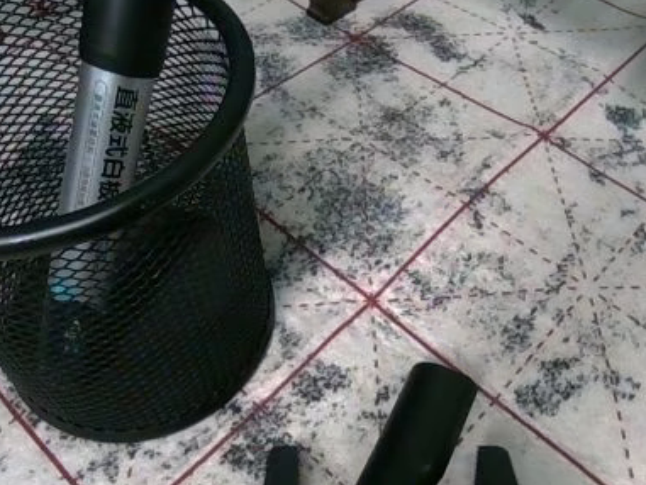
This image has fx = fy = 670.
- farther from camera (the spot at (112, 141) vs the spot at (367, 214)): spot at (367, 214)
- greater camera distance (the spot at (175, 307), the spot at (365, 11)): spot at (365, 11)
- the spot at (89, 395) depth estimate (centimetres): 16.7
- range offset the spot at (450, 173) behind the spot at (90, 12) (centimetres): 9.8
